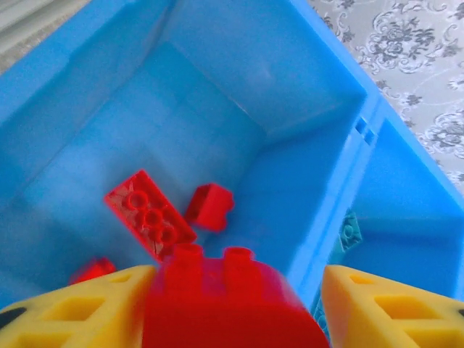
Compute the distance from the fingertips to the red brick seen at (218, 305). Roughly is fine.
3 centimeters.
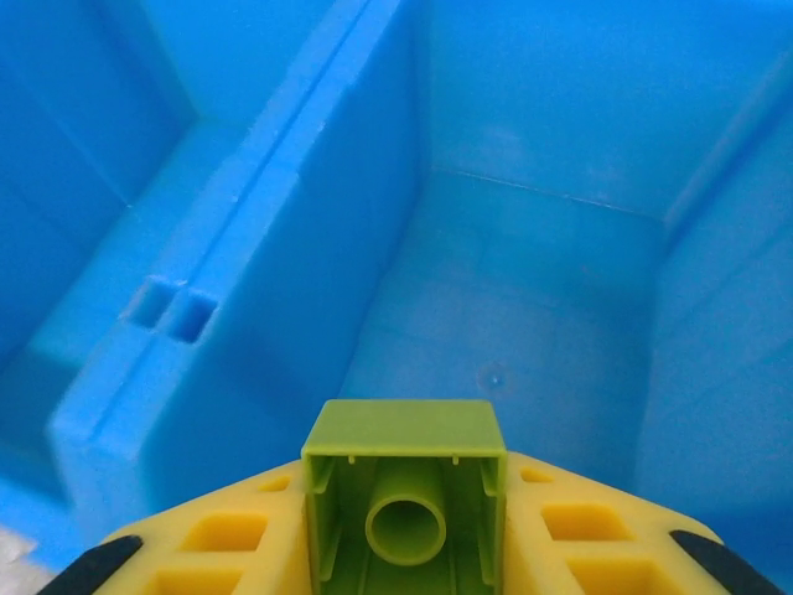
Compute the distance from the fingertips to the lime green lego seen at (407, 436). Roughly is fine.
2 centimeters.
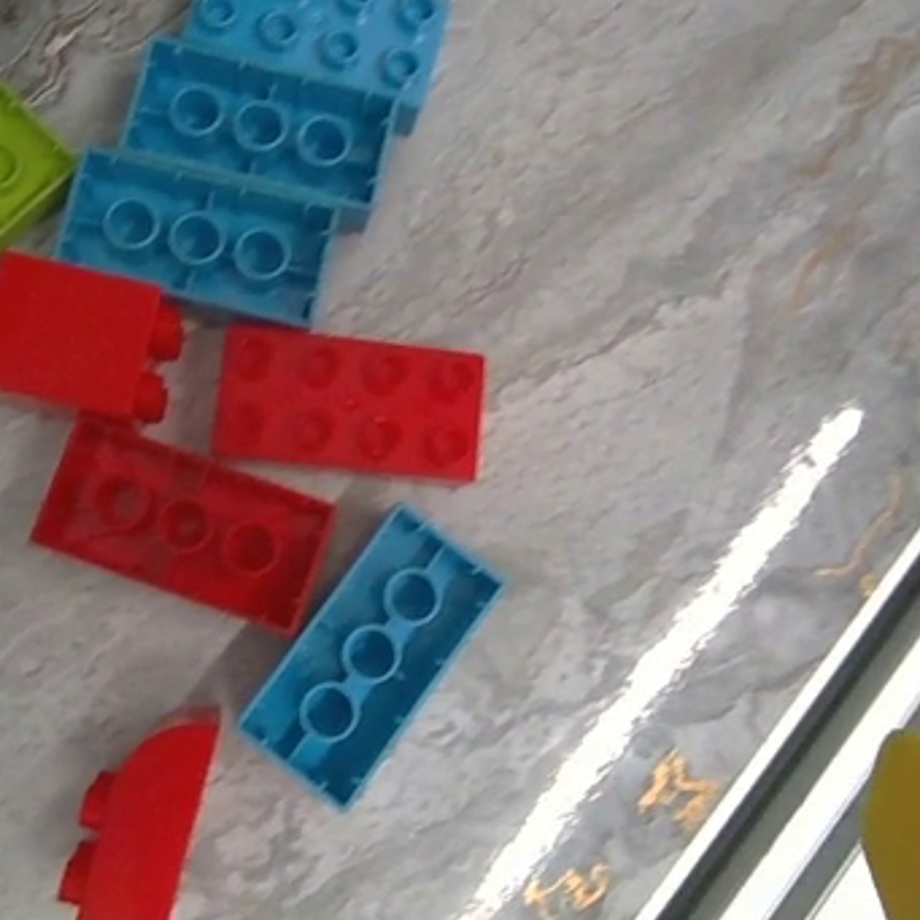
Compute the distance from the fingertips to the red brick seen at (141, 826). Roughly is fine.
15 centimeters.
